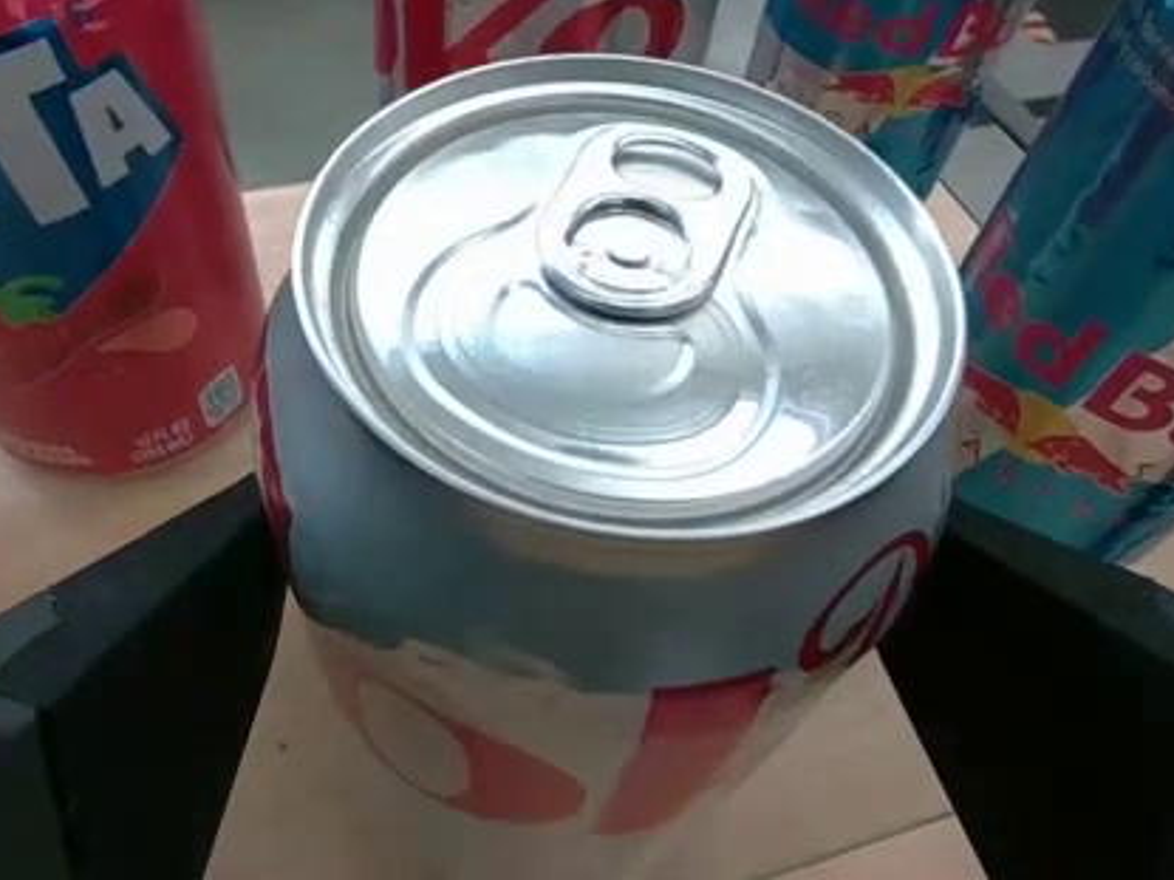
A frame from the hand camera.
In the real world, how wide is the silver-and-red can? Use inches. Number only.
Answer:
2.5
